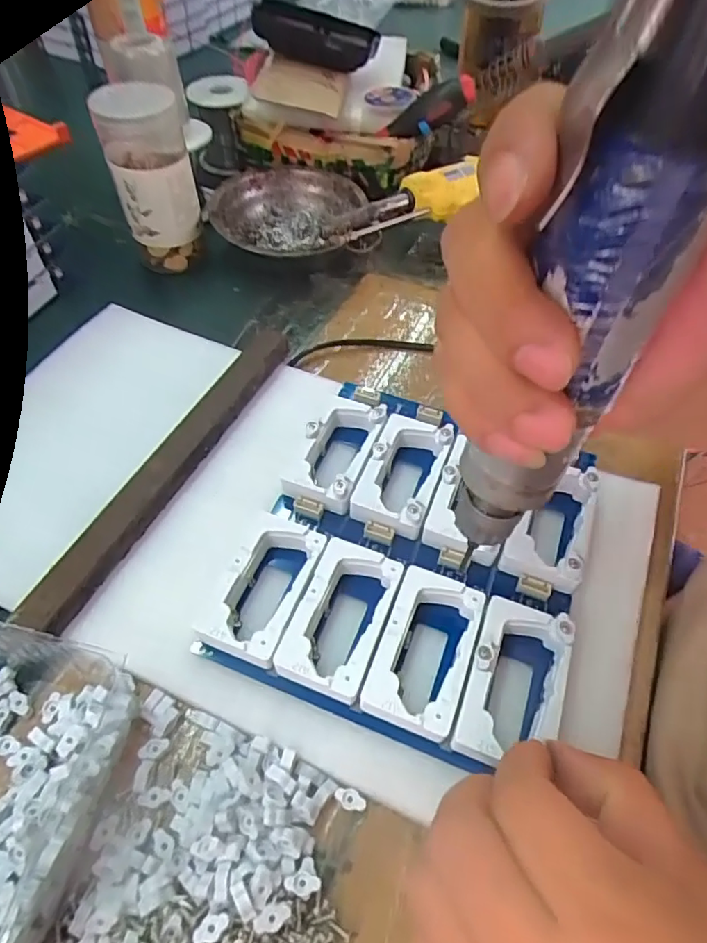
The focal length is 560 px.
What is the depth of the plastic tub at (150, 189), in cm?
42.9
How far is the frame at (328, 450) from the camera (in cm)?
31.7
